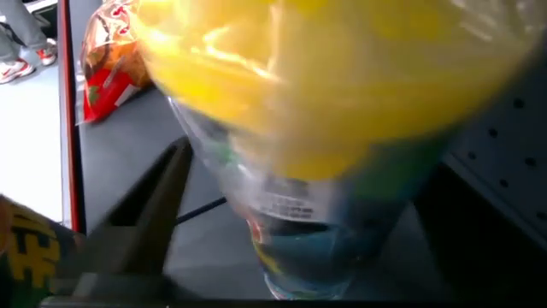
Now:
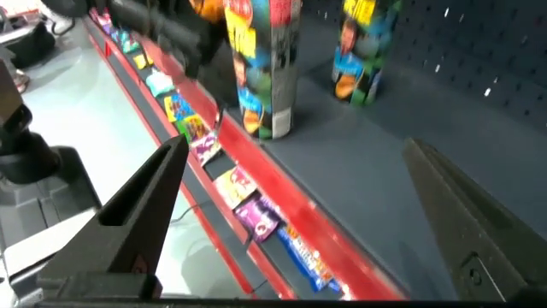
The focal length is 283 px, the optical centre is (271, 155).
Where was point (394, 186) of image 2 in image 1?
out of view
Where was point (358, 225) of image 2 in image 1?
out of view
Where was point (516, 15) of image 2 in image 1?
out of view
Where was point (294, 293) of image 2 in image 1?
out of view
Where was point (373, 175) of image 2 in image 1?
out of view
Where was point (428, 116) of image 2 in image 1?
out of view
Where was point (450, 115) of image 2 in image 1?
out of view
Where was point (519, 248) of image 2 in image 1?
on the gripper
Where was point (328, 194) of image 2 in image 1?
out of view
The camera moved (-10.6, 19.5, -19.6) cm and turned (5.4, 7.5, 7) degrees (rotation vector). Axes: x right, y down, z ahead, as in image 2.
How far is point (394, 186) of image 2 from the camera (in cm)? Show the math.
In image 1: out of view, so can't triangulate
Depth ≈ 29.9 cm
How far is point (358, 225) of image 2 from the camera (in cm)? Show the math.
In image 1: out of view, so can't triangulate
Depth ≈ 27.1 cm
